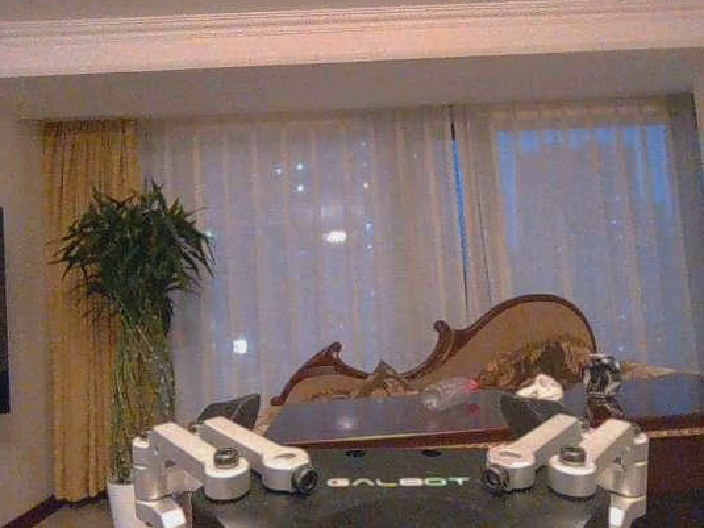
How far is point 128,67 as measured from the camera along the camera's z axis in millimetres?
2571

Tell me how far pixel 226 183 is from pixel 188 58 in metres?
0.979

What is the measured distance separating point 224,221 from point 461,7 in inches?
74.08

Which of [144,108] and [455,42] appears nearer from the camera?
[455,42]

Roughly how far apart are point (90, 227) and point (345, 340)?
1.638 m

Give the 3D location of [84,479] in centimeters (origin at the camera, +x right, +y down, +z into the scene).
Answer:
(-160.7, 130.0, 305.3)

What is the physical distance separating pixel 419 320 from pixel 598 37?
1.869m

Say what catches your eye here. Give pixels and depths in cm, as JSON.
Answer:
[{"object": "paper wad", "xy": [540, 385], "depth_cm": 130.8}, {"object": "can", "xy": [603, 374], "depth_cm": 123.3}]

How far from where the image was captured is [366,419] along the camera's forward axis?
119.7cm

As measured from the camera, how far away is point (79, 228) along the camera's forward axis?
8.113 ft

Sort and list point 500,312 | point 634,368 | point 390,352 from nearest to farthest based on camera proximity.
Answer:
point 634,368 → point 500,312 → point 390,352

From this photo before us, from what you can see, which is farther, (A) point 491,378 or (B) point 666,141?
(B) point 666,141

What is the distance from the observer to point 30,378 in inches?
116.57

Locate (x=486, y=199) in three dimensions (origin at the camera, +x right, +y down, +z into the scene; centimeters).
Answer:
(89.9, -43.0, 348.6)

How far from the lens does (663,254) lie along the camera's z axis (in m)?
3.449

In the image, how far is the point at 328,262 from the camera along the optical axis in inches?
134.46

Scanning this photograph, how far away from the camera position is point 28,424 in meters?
2.896

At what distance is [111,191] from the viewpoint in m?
3.252
